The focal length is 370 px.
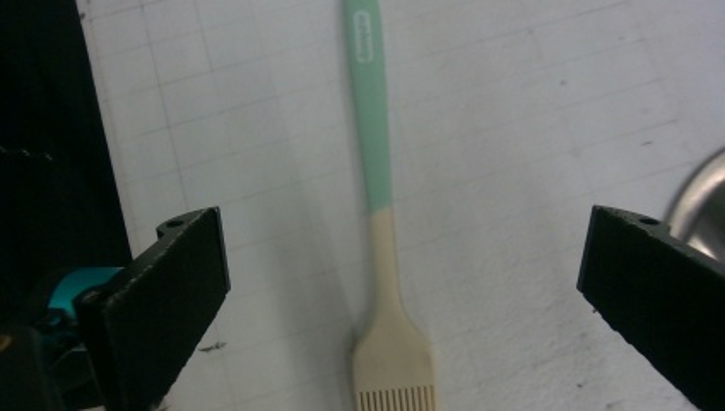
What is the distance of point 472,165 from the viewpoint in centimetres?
15.9

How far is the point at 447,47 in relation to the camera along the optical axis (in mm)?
165

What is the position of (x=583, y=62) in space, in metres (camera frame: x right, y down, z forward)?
(0.099, -0.064, 0.165)

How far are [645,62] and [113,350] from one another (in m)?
0.216

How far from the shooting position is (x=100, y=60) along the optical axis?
163 mm

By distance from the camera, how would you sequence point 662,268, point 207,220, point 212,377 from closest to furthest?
point 662,268 → point 207,220 → point 212,377

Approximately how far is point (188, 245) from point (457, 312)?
0.361 feet

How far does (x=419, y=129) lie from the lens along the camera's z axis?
16.1cm

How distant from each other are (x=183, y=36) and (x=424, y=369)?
0.175 m

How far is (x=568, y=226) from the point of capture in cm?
15.6

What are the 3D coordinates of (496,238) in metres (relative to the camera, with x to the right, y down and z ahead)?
(0.056, 0.014, 0.155)

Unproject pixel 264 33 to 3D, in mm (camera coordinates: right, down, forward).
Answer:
(-44, -76, 165)

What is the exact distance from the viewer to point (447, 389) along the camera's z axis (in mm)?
148

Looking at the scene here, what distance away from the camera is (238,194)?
15.6 cm

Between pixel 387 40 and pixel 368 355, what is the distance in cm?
13.4

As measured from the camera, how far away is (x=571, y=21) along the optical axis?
16.8cm

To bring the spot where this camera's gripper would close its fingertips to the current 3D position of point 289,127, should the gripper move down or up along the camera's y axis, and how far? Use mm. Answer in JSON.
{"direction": "up", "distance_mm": 40}

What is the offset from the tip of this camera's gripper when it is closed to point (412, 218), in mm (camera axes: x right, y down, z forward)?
(12, -1, 44)

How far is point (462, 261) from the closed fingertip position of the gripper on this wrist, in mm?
56

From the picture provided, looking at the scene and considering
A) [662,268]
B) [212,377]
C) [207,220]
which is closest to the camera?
[662,268]

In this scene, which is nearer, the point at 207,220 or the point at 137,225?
the point at 207,220

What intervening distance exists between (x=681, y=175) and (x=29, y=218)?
386mm

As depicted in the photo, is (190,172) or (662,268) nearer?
(662,268)

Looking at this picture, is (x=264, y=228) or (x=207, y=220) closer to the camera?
(x=207, y=220)

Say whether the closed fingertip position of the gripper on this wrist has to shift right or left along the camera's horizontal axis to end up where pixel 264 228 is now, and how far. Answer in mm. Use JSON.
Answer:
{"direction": "left", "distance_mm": 50}

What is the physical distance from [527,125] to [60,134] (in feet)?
1.136

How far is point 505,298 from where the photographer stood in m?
0.152
